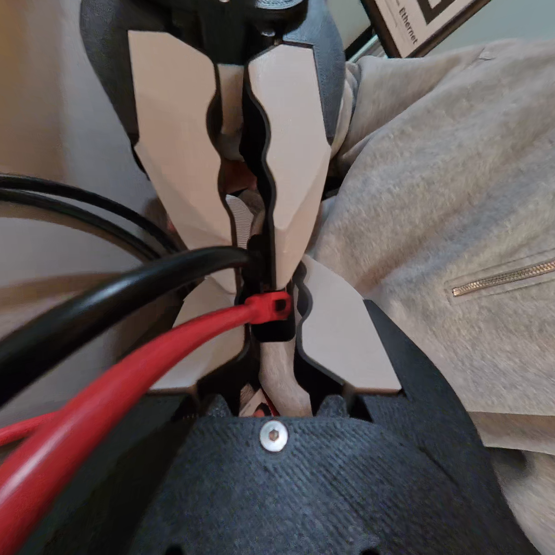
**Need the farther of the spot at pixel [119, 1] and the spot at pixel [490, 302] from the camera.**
The spot at pixel [490, 302].

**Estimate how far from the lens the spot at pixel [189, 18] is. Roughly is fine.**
8 cm.

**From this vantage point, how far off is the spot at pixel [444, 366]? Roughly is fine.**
20 cm.

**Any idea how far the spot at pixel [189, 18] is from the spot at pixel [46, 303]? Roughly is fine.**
13 cm.

